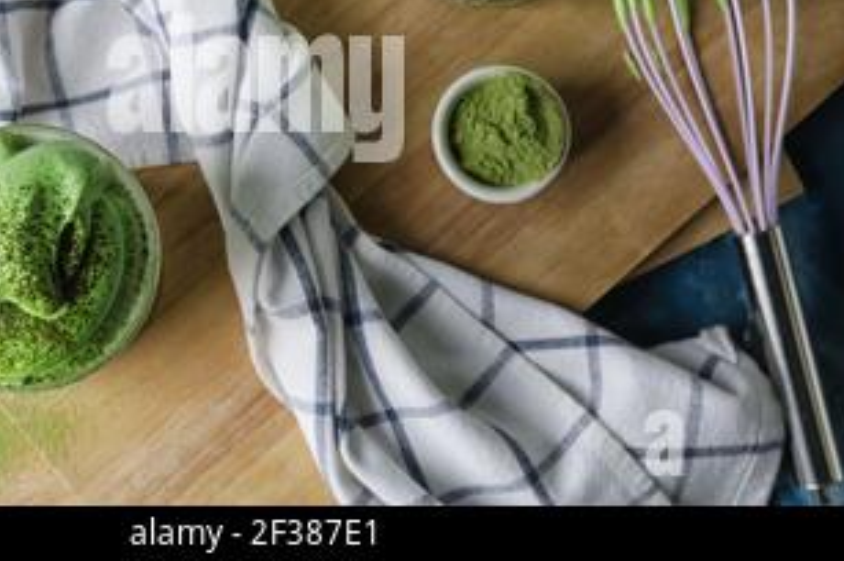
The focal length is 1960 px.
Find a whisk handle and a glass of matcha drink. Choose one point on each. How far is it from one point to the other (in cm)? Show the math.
Whisk handle: pixel (793, 358), depth ≈ 71.0 cm
Glass of matcha drink: pixel (26, 257), depth ≈ 62.0 cm
Difference across the image ≈ 27.1 cm
Depth difference = 71.0 − 62.0 = 9.0 cm
Total distance = √(difference across the image² + depth difference²) = √(27.1² + 9.0²) = 28.6 cm
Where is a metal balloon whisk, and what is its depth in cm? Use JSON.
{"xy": [751, 97], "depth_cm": 70.7}
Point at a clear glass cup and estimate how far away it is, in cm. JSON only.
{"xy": [125, 298], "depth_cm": 65.8}
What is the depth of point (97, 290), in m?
0.64
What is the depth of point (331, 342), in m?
0.69
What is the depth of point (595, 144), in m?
0.71
